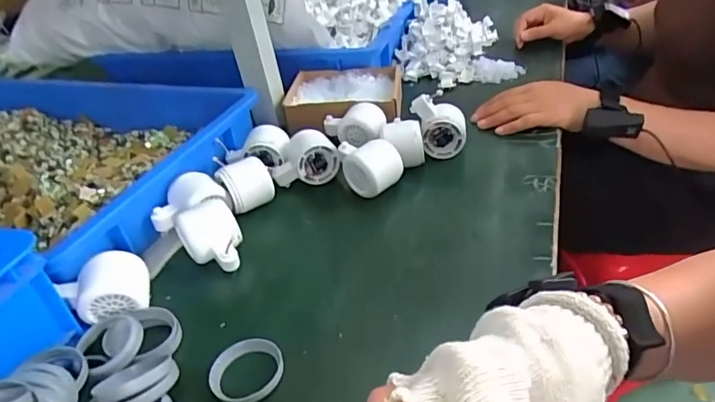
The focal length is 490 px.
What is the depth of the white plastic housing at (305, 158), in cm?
63.8
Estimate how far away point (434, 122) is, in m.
0.622
